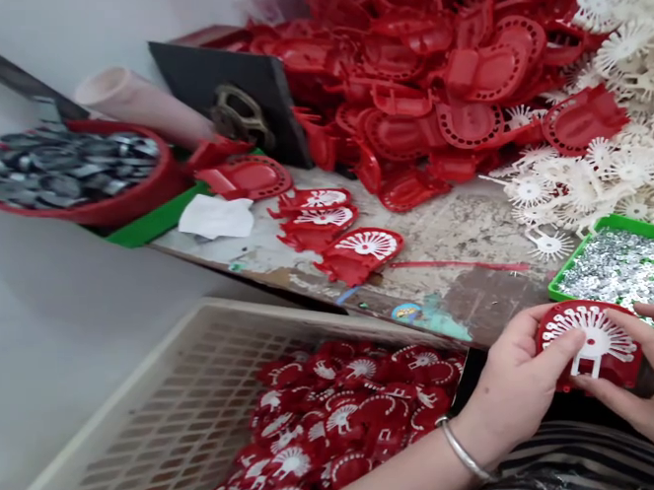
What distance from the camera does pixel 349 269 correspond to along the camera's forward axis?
41.5 cm

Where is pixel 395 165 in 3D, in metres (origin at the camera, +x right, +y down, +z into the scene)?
(0.095, -0.163, 0.520)

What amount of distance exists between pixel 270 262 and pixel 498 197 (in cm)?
31.4

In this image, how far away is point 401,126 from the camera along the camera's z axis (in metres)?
0.447

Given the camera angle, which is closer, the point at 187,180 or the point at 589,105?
the point at 589,105

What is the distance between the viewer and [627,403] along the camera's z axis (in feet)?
0.434

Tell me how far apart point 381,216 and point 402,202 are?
3.9 centimetres

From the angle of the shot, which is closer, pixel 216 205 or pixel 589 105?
pixel 589 105

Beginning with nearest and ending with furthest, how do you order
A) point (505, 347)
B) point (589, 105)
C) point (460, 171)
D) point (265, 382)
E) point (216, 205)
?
point (505, 347) → point (589, 105) → point (460, 171) → point (216, 205) → point (265, 382)

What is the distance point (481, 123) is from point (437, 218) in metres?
0.165

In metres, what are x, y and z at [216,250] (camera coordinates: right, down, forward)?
(-0.127, 0.012, 0.558)

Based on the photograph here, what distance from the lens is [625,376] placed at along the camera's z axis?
147 millimetres

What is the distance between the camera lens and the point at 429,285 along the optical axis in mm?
355

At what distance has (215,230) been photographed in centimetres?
55.6

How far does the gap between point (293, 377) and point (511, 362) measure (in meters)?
0.894

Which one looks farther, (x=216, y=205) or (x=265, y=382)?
(x=265, y=382)

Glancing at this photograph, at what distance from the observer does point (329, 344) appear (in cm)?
101.1

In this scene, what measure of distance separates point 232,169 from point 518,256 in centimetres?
44.6

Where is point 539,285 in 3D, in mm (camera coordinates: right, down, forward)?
(203, 53, 282)

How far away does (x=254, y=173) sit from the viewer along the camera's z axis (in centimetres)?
60.3

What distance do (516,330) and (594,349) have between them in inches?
2.45

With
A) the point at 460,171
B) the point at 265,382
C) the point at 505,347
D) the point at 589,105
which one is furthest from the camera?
the point at 265,382

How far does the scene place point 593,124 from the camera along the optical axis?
0.294 metres
